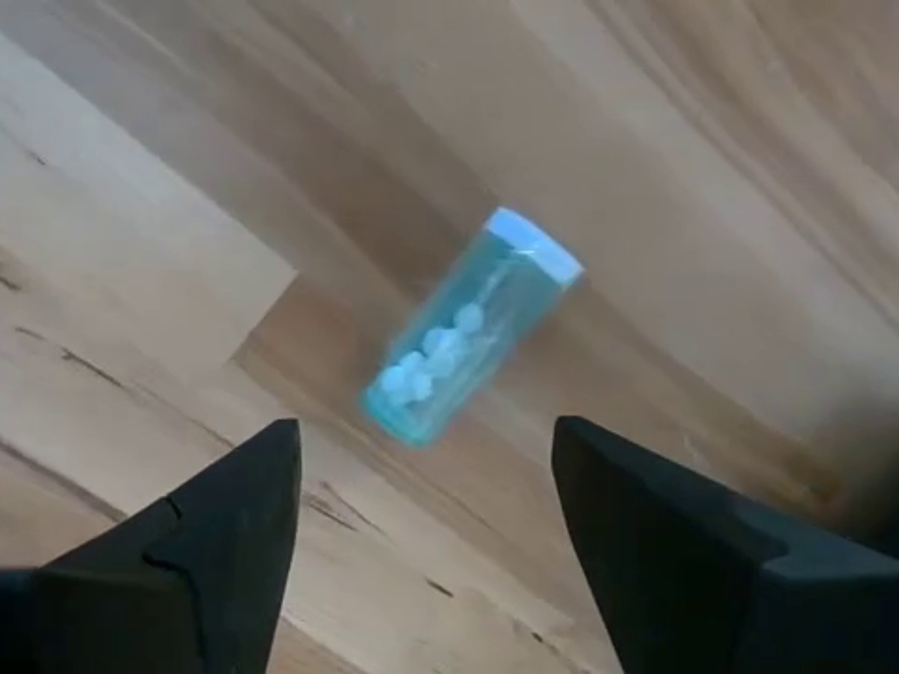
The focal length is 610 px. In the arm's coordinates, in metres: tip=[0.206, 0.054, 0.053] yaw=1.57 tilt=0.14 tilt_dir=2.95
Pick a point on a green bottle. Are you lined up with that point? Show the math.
Green bottle: pixel (471, 326)
Going straight down, the gripper lands at: (413, 360)
Error right in the image ≈ 0.015 m
Error up in the image ≈ 0.009 m
Image right, in the arm's axes = (cos(yaw), sin(yaw)) = (cos(1.57), sin(1.57)) = (0.001, 1.000)
Image up, in the arm's axes = (-sin(yaw), cos(yaw)) = (-1.000, 0.001)
Move = error right · image right + error up · image up = 0.015 · (0.001, 1.000) + 0.009 · (-1.000, 0.001) = (-0.009, 0.015) m
Target = tip + move = (0.206, 0.054) + (-0.009, 0.015) = (0.197, 0.069) m
Length of the move = √((-0.009)² + 0.015²) = 0.017 m
Lined up (within 0.02 m)? 0.017 < 0.02, so yes
